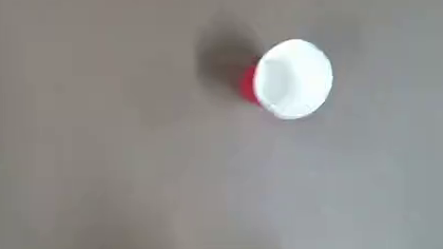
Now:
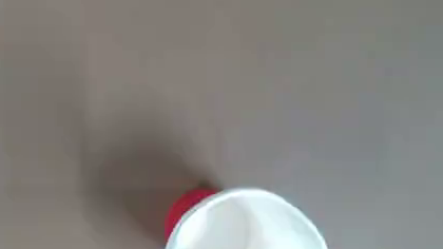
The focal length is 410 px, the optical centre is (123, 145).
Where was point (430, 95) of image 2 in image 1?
[383, 1]
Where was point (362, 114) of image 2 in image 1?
[345, 15]
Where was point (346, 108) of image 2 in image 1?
[336, 12]
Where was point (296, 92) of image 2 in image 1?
[307, 5]
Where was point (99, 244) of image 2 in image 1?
[204, 97]
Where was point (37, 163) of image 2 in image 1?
[169, 55]
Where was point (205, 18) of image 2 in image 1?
out of view
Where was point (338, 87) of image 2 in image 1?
[330, 1]
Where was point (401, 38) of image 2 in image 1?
out of view
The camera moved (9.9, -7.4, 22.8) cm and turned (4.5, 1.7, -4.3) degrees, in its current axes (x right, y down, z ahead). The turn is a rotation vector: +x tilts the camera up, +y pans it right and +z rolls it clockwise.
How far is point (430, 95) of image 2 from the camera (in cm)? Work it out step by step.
Match in image 1: (383, 1)
Lens distortion: small
Corrected for the turn = (383, 1) rotated by (-4.5, -1.7, 4.3) degrees = (369, 57)
Parallax in x = 369 - 430 = -61 px
Pixels from centre = 369 - 123 = 246 px
Depth = (focal length * move right - pixels from centre * move ahead) / parallax = (410 * 9.9 - 246 * 22.8) / (-61) = (4059 - 5608.8) / (-61) = -1549.8 / (-61) = 25.4 cm
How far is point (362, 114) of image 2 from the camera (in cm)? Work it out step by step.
Match in image 1: (345, 15)
Lens distortion: small
Corrected for the turn = (345, 15) rotated by (-4.5, -1.7, 4.3) degrees = (333, 67)
Parallax in y = 67 - 114 = -47 px
Pixels from centre = 67 - 145 = -78 px
Depth = (focal length * move down - pixels from centre * move ahead) / parallax = (410 * (-7.4) - (-78) * 22.8) / (-47) = (-3034 - (-1778.4)) / (-47) = -1255.6 / (-47) = 26.7 cm
